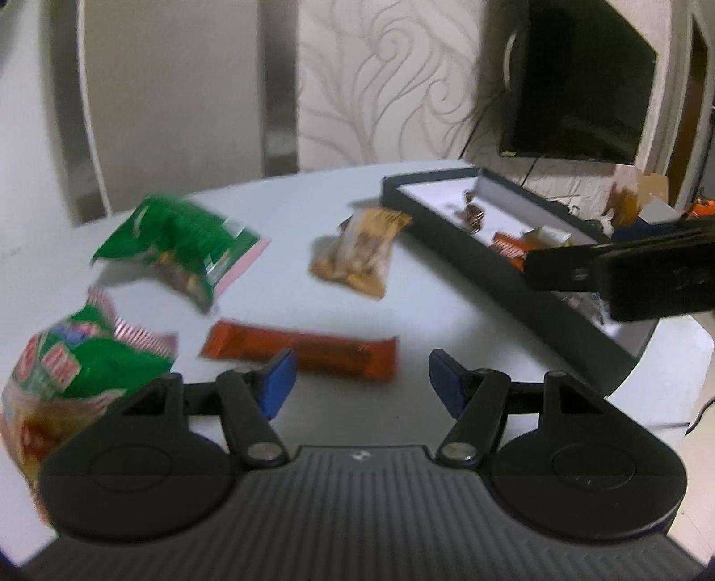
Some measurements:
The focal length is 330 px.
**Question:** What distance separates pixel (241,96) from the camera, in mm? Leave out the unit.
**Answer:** 403

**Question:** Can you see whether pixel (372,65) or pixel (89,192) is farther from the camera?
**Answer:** pixel (372,65)

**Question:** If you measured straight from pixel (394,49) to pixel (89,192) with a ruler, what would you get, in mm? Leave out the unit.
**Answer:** 563

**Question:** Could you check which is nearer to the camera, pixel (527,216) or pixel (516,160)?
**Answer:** pixel (527,216)

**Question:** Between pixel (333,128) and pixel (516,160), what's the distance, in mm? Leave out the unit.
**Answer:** 510

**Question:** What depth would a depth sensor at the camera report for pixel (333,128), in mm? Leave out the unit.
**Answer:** 546

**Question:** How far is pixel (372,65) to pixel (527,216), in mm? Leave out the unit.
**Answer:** 377

